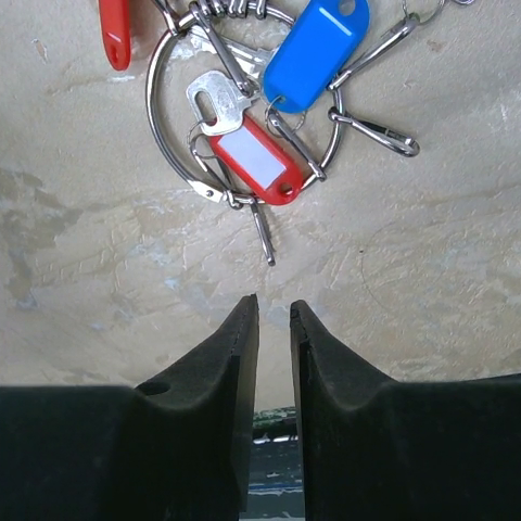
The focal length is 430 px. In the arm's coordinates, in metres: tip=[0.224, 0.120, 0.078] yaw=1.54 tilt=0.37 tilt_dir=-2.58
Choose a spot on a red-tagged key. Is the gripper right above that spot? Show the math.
Red-tagged key: pixel (248, 149)
Where the gripper would land: (303, 219)
Error right in the image ≈ -0.024 m
Error up in the image ≈ 0.035 m
Image right, in the arm's axes = (cos(yaw), sin(yaw)) = (cos(1.54), sin(1.54)) = (0.031, 1.000)
Image up, in the arm's axes = (-sin(yaw), cos(yaw)) = (-1.000, 0.031)
Move = error right × image right + error up × image up = -0.024 × (0.031, 1.000) + 0.035 × (-1.000, 0.031) = (-0.036, -0.023) m
New position = tip + move = (0.224, 0.120) + (-0.036, -0.023) = (0.188, 0.097) m
Distance to move = √((-0.036)² + (-0.023)²) = 0.043 m
Lined up (within 0.02 m)? 0.043 ≥ 0.02, so no
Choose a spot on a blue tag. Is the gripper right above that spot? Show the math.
Blue tag: pixel (325, 37)
Where the gripper would land: (303, 219)
Error right in the image ≈ 0.008 m
Error up in the image ≈ 0.080 m
Image right, in the arm's axes = (cos(yaw), sin(yaw)) = (cos(1.54), sin(1.54)) = (0.031, 1.000)
Image up, in the arm's axes = (-sin(yaw), cos(yaw)) = (-1.000, 0.031)
Move = error right × image right + error up × image up = 0.008 × (0.031, 1.000) + 0.080 × (-1.000, 0.031) = (-0.080, 0.010) m
New position = tip + move = (0.224, 0.120) + (-0.080, 0.010) = (0.144, 0.130) m
Distance to move = √((-0.080)² + 0.010²) = 0.081 m
Lined up (within 0.02 m)? 0.081 ≥ 0.02, so no
